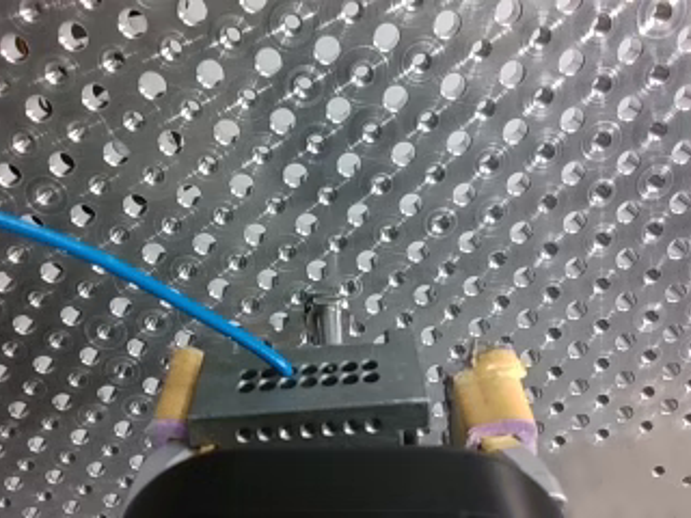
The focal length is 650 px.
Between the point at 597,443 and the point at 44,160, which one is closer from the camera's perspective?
the point at 44,160

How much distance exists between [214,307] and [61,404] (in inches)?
3.31

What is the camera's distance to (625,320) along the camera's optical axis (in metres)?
0.266

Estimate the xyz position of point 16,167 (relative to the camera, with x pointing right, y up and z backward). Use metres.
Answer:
(-0.115, 0.032, -0.229)

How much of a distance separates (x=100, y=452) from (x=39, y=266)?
93mm

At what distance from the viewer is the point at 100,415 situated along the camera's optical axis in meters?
0.278

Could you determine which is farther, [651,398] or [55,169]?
[651,398]

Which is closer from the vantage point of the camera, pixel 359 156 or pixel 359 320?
pixel 359 156

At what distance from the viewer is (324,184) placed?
0.235m

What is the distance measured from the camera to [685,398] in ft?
0.934

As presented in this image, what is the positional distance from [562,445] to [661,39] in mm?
175

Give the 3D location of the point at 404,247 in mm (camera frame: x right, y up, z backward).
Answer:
(23, 4, -247)

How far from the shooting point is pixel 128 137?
224 mm

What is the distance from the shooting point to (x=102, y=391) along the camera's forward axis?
10.71 inches

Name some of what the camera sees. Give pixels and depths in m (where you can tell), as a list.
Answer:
- cable [72, 249]
- black perforated connector [309, 391]
- short metal post [327, 316]: 0.252 m

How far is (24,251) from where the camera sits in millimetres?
242

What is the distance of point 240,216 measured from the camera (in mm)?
239
